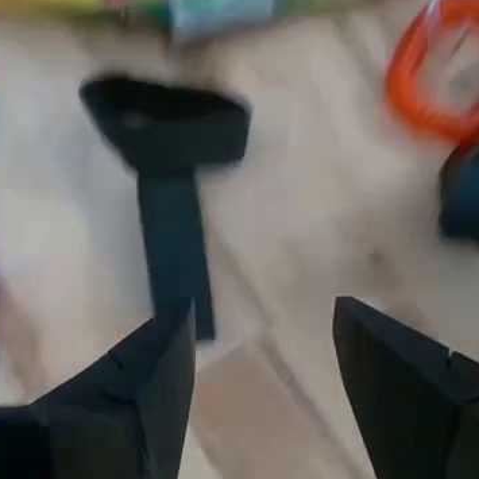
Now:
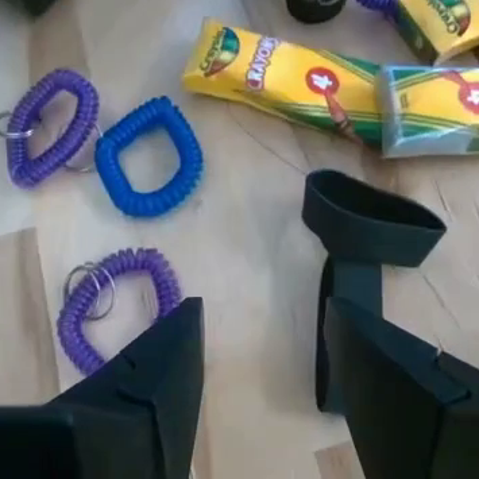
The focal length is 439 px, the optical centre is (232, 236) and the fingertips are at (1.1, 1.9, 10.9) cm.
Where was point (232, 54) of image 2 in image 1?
out of view
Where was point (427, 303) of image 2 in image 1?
[264, 198]
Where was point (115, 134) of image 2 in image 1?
out of view
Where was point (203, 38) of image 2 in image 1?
out of view
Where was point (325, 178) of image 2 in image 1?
[104, 88]
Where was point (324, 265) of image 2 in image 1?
[137, 187]
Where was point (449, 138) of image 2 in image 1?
out of view
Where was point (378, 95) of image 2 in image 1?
out of view
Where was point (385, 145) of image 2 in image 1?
[171, 26]
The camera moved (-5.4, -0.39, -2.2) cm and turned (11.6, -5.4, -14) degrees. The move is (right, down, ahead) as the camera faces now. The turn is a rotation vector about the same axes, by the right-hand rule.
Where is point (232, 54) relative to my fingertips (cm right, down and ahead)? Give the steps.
In image 1: out of view, so can't triangulate
Estimated depth ≈ 19.2 cm
Right of the camera = (x - centre x) · depth / focal length = (232 - 232) · 19.2 / 439 = 0.0 cm
Down from the camera = (y - centre y) · depth / focal length = (54 - 236) · 19.2 / 439 = -8.0 cm
Offset = (right, down, depth) - fingertips = (0.0, -8.0, 19.2) - (1.1, 1.9, 10.9) = (-1.1, -9.9, 8.3) cm
Would the fingertips close on that exact spot? no
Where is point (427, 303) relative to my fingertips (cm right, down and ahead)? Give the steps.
In image 1: (264, 198)
Lens distortion: small
Without the rotation = (264, 198) rotated by (-11.6, 5.4, 14) degrees = (303, 301)
Parallax in x = 303 - 427 = -124 px
Pixels from centre = 303 - 232 = 71 px
Depth = (focal length · move right - pixels from centre · move ahead) / parallax = (439 · (-5.4) - 71 · (-2.2)) / (-124) = (-2370.6 - (-156.2)) / (-124) = -2214.4 / (-124) = 17.9 cm
Right of the camera = (x - centre x) · depth / focal length = (427 - 232) · 17.9 / 439 = 8.0 cm
Down from the camera = (y - centre y) · depth / focal length = (303 - 236) · 17.9 / 439 = 2.7 cm
Offset = (right, down, depth) - fingertips = (8.0, 2.7, 17.9) - (1.1, 1.9, 10.9) = (6.9, 0.8, 7.0) cm
Would the fingertips close on that exact spot? no
